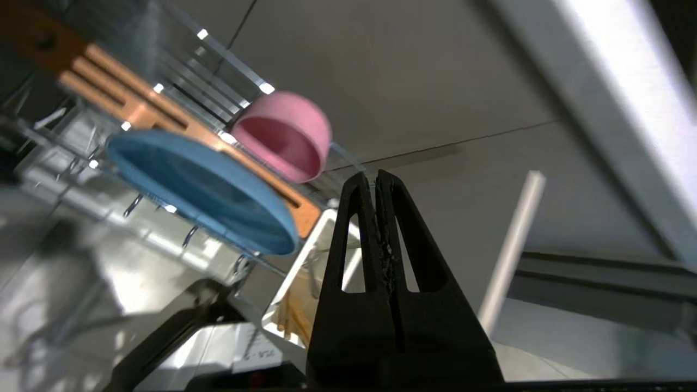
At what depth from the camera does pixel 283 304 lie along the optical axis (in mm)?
441

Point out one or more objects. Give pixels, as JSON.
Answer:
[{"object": "bowl", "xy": [286, 135]}]
